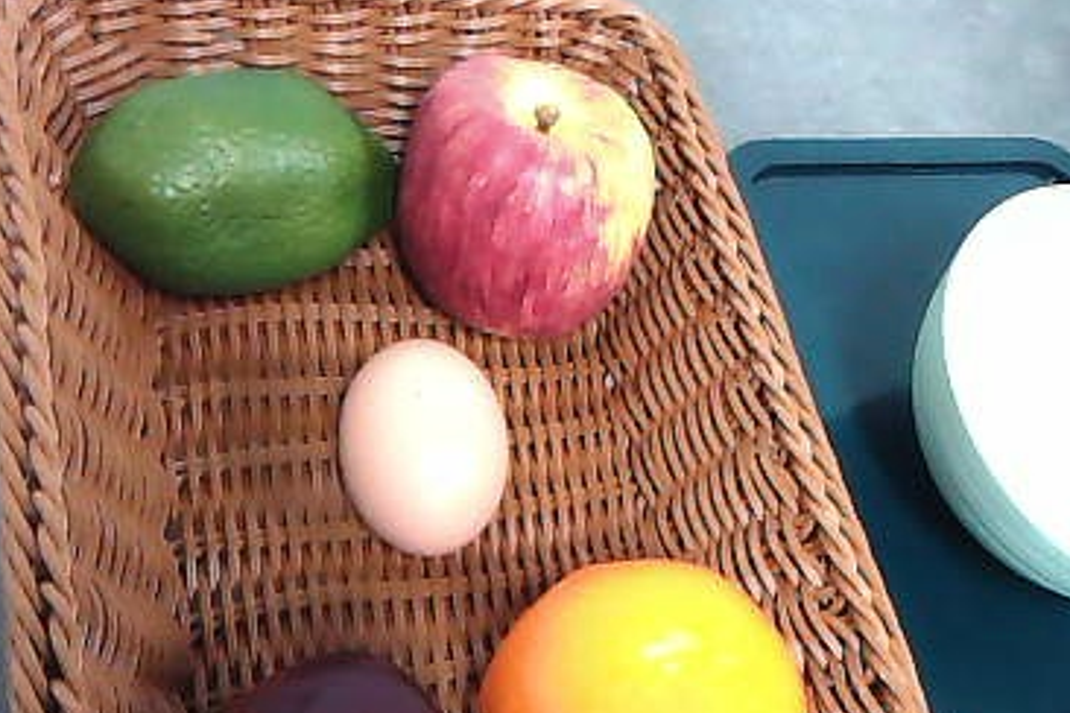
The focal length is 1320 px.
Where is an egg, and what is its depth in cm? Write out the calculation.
Pixel: (425, 445)
Opposite edges: (415, 339), (433, 555)
Size in pixels = sqrt((433 - 415)^2 + (555 - 339)^2) = 217 px
Real size ≈ 5.8 cm
Distance from the camera = focal length * real size / size in pixels = 1320 * 5.8 / 217 = 35.3 cm
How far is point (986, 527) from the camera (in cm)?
39.0
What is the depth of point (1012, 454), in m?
0.449
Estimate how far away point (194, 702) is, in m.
0.325
